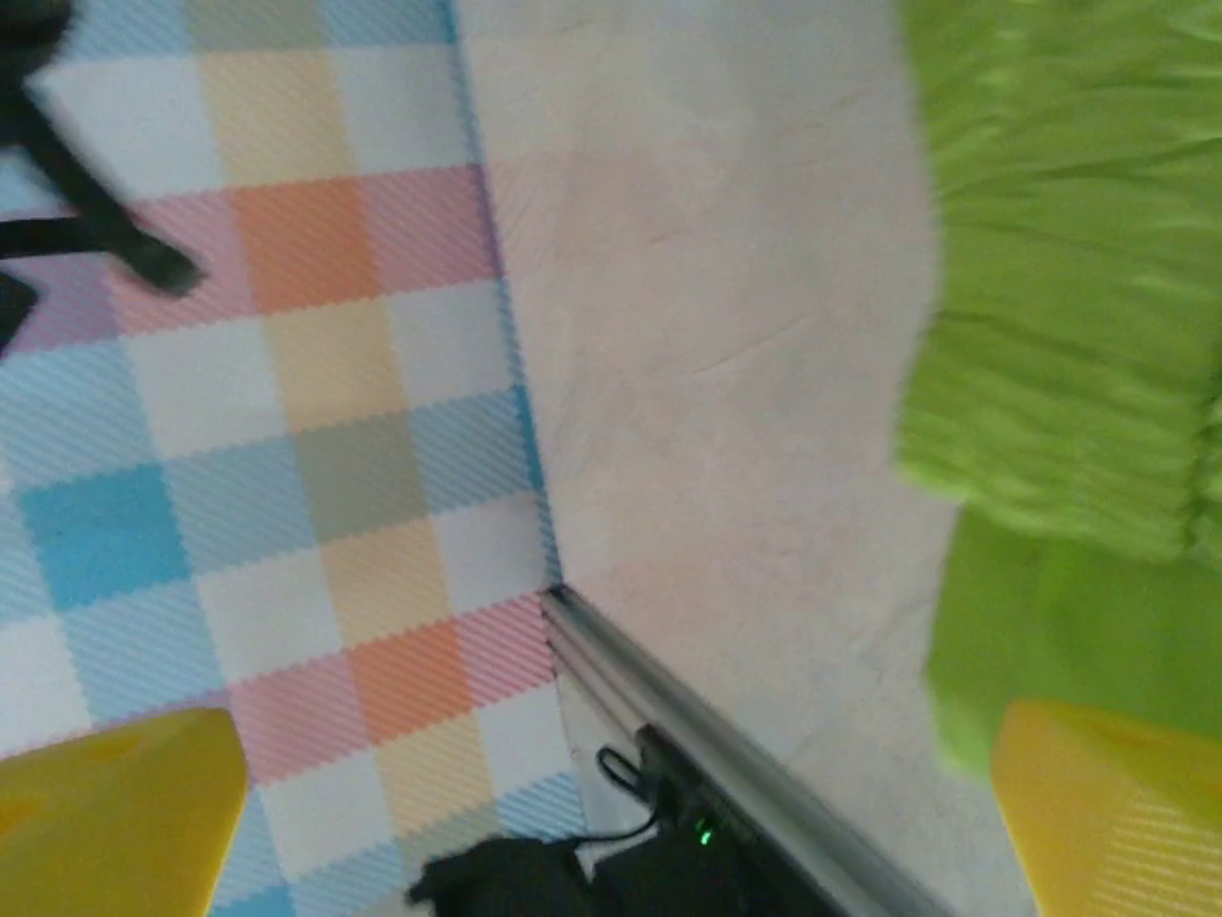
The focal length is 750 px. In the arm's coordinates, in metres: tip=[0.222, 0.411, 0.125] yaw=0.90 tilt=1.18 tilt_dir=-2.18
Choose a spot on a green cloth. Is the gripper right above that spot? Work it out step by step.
Green cloth: pixel (1100, 631)
Going straight down, the gripper lands at: (1209, 531)
Gap right in the picture ≈ 0.001 m
Gap up in the picture ≈ -0.014 m
Picture right, in the arm's axes = (cos(yaw), sin(yaw)) = (cos(0.90), sin(0.90)) = (0.622, 0.783)
Picture up, in the arm's axes = (-sin(yaw), cos(yaw)) = (-0.783, 0.622)
Move = gap right × picture right + gap up × picture up = 0.001 × (0.622, 0.783) + (-0.014) × (-0.783, 0.622) = (0.012, -0.008) m
Target = tip + move = (0.222, 0.411) + (0.012, -0.008) = (0.234, 0.403) m
Length of the move = √(0.012² + (-0.008)²) = 0.014 m
Lined up (within 0.02 m)? 0.014 < 0.02, so yes
